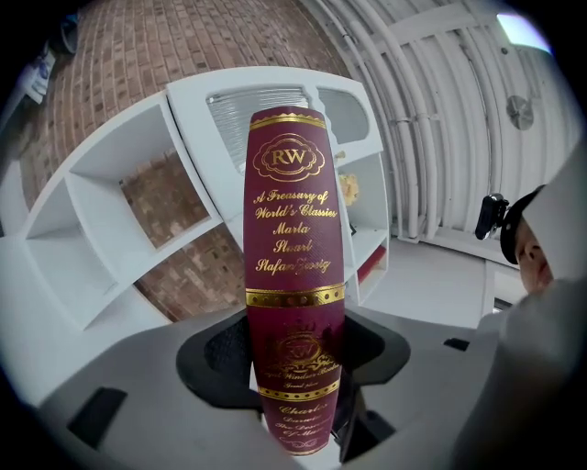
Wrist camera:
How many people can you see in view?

There is one person, partly visible at the right edge.

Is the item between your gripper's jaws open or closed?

Closed

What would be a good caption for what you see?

A gripper holds a maroon book with gold lettering on its spine in a room with white shelving and a brick surface.

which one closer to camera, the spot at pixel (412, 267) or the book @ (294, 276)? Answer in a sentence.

Comparing the spot at pixel (412, 267) with the book @ (294, 276), the nearer to the camera is the book @ (294, 276).

